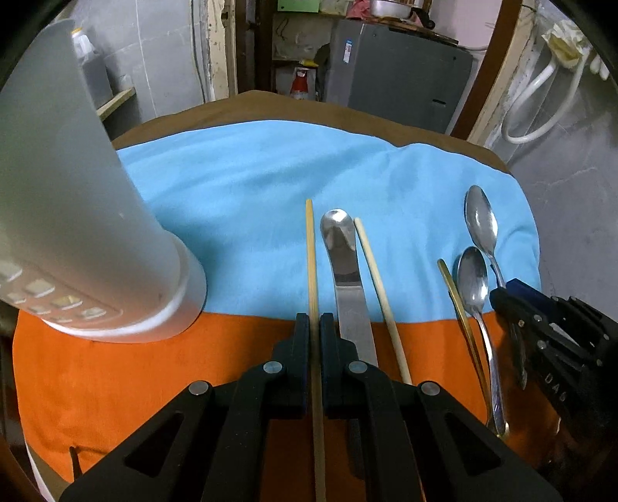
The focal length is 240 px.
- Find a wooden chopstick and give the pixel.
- 310,247
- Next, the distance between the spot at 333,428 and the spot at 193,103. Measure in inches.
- About 24.8 inches.
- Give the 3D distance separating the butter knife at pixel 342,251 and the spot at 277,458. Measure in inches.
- About 4.7 inches.
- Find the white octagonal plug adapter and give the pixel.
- I can't find the white octagonal plug adapter in this picture.
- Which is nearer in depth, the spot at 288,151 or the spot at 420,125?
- The spot at 288,151.
